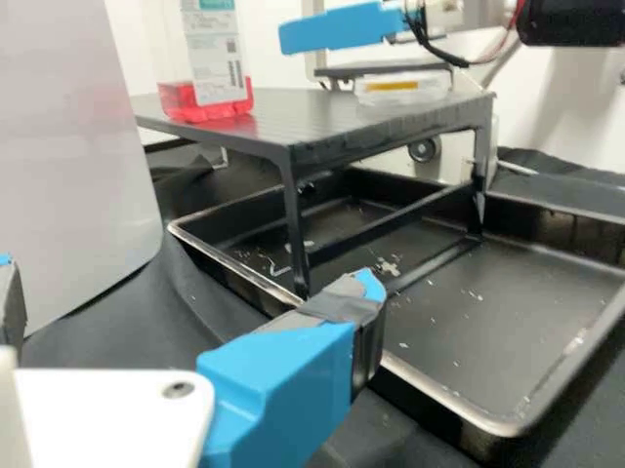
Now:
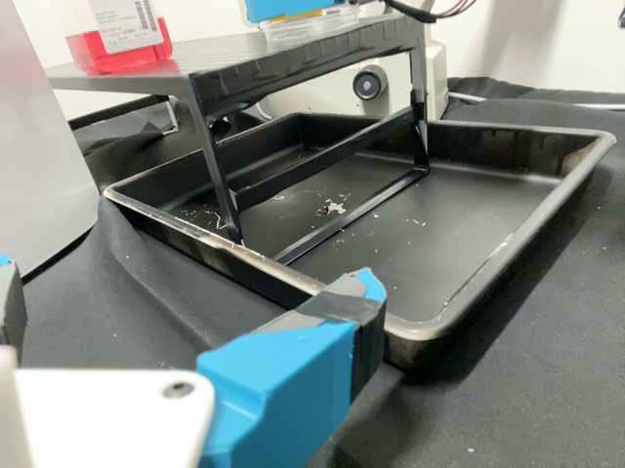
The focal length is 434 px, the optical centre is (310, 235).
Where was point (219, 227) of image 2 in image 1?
[274, 274]
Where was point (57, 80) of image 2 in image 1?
[143, 119]
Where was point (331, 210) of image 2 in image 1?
[385, 270]
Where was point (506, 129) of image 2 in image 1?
[566, 212]
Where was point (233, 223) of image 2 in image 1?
[303, 279]
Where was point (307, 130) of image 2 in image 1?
[358, 183]
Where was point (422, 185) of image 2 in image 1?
[475, 256]
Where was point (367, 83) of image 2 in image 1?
[422, 146]
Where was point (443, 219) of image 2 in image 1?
[500, 296]
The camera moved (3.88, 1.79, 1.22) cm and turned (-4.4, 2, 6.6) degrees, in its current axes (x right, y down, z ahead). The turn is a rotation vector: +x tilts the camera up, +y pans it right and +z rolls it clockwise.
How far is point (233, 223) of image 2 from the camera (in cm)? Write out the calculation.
Match in image 1: (303, 279)
Lens distortion: small
Corrected for the turn = (303, 279) rotated by (4.4, -2, -6.6) degrees = (291, 247)
Shift in x = 291 − 233 = 58 px
Pixels from centre = 291 − 310 = -19 px
Depth = (focal length × move right − pixels from centre × move ahead) ÷ shift = (434 × 3.88 − (-19) × 1.22) ÷ 58 = (1683.92 − (-23.18)) ÷ 58 = 1707.1 ÷ 58 = 29.4 cm
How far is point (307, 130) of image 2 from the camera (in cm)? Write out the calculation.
Match in image 1: (358, 183)
Lens distortion: small
Corrected for the turn = (358, 183) rotated by (4.4, -2, -6.6) degrees = (335, 145)
Shift in x = 335 − 307 = 28 px
Pixels from centre = 335 − 310 = 25 px
Depth = (focal length × move right − pixels from centre × move ahead) ÷ shift = (434 × 3.88 − 25 × 1.22) ÷ 28 = (1683.92 − 30.5) ÷ 28 = 1653.42 ÷ 28 = 59.1 cm
